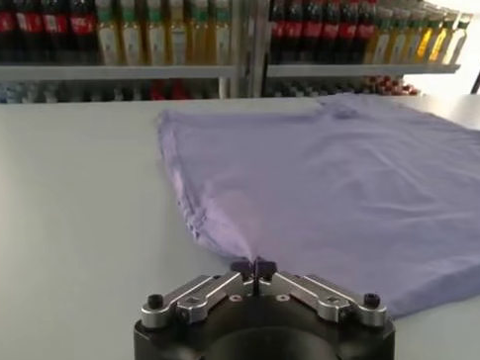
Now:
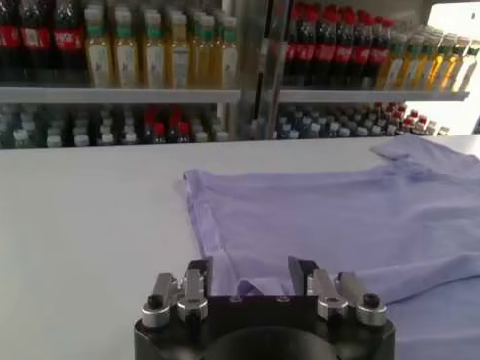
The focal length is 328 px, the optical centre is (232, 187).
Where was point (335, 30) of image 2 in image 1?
[321, 7]
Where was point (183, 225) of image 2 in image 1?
[153, 148]
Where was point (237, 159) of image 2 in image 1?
[206, 110]
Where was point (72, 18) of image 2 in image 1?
[84, 5]
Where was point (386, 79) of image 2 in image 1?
[374, 54]
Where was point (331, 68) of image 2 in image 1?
[319, 44]
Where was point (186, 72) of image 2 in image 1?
[184, 50]
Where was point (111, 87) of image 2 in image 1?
[119, 65]
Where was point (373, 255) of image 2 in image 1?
[289, 167]
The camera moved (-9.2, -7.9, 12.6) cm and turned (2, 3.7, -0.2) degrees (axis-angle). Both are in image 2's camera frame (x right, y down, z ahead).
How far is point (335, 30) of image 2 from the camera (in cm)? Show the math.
Match in image 1: (321, 7)
Lens distortion: small
With the camera's turn undone = (321, 7) rotated by (-2, -3.7, 0.2) degrees = (298, 24)
Disparity in x = 298 - 335 = -37 px
Pixels from centre = 298 - 232 = 66 px
Depth = (focal length * move right - pixels from centre * move ahead) / disparity = (328 * (-9.2) - 66 * 12.6) / (-37) = (-3017.6 - 831.6) / (-37) = -3849.2 / (-37) = 104.0 cm
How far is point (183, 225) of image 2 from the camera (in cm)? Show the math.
Match in image 1: (153, 148)
Lens distortion: small
With the camera's turn undone = (153, 148) rotated by (-2, -3.7, 0.2) degrees = (131, 159)
Disparity in y = 159 - 225 = -66 px
Pixels from centre = 159 - 187 = -28 px
Depth = (focal length * move down - pixels from centre * move ahead) / disparity = (328 * (-7.9) - (-28) * 12.6) / (-66) = (-2591.2 - (-352.8)) / (-66) = -2238.4 / (-66) = 33.9 cm
